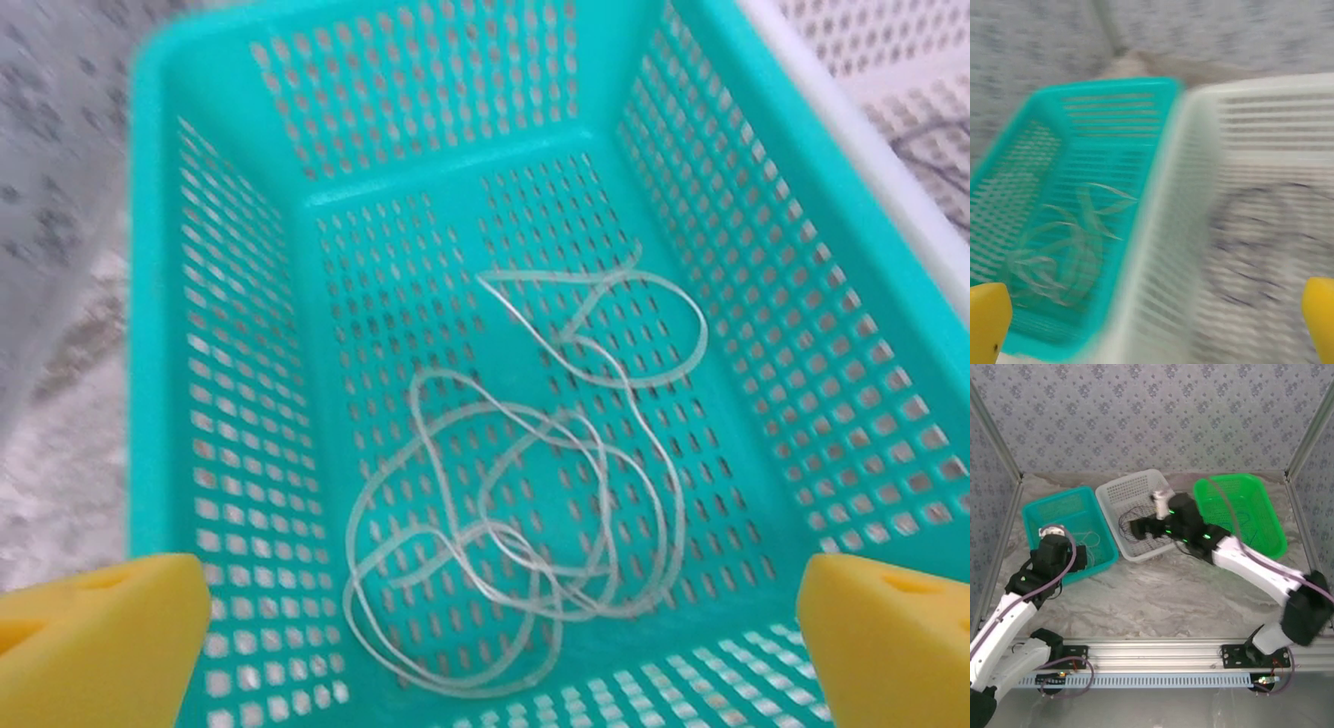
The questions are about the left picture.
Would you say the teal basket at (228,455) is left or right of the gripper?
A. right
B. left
B.
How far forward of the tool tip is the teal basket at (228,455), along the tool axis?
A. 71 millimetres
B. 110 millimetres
B.
